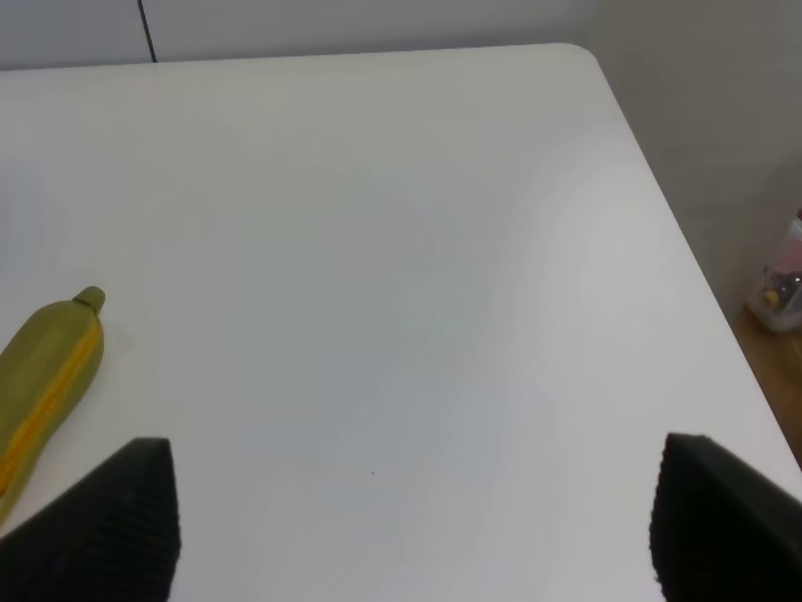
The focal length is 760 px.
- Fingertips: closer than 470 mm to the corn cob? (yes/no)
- yes
